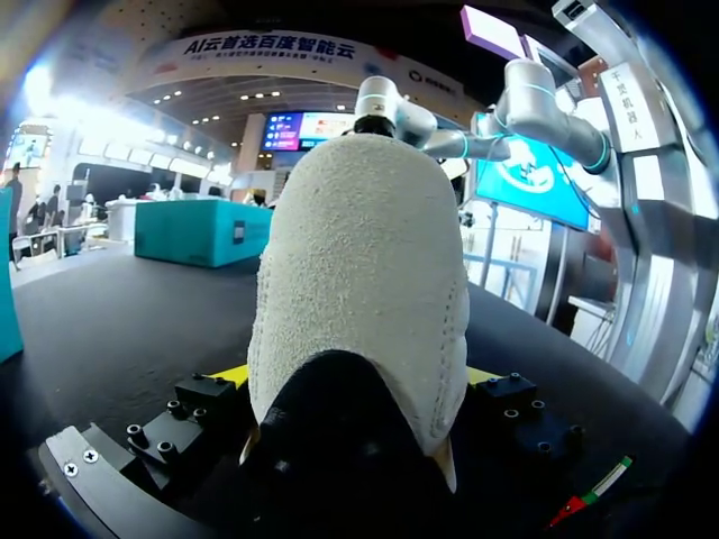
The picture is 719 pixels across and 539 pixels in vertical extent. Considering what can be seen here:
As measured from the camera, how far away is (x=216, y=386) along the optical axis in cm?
6.5

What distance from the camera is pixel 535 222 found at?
2.62 metres

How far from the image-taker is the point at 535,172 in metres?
1.22

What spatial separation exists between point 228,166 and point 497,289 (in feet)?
24.42

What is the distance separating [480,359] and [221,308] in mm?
290

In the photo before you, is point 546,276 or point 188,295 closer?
point 188,295

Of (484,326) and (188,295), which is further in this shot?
(484,326)

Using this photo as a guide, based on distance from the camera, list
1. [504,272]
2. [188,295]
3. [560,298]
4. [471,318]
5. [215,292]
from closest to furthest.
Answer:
[188,295] → [215,292] → [471,318] → [560,298] → [504,272]

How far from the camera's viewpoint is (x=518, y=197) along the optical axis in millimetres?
1275

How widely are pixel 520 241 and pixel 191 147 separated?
27.160ft

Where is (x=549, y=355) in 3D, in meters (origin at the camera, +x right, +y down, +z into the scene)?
(0.236, 0.099, 0.209)

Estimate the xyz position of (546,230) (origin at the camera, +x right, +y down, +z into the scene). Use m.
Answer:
(1.644, -0.387, 1.564)

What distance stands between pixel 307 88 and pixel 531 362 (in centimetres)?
771.9

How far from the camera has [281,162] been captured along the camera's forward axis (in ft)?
20.48

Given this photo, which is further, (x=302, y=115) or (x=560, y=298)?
(x=302, y=115)

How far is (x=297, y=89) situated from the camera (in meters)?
5.23

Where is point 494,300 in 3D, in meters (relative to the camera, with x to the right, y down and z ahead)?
(0.306, 0.056, 0.466)

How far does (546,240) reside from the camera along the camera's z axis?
1545 millimetres

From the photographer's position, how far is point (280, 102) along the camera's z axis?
5621 millimetres

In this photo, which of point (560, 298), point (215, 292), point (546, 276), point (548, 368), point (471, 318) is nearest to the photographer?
point (548, 368)

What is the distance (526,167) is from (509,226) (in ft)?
8.02

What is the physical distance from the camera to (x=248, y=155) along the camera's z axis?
5.90 metres

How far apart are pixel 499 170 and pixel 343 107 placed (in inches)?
275.45
